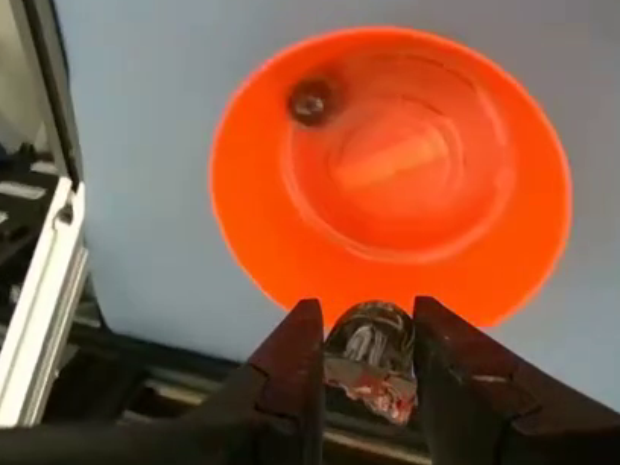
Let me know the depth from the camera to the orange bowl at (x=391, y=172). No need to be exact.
20 centimetres
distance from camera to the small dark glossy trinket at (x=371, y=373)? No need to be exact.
10 centimetres
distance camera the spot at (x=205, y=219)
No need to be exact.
24 centimetres
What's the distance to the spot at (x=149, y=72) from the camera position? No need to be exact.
21 centimetres
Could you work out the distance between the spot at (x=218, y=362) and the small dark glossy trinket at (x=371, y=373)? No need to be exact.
21 centimetres
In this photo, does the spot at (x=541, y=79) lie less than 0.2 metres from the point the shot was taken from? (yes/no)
yes
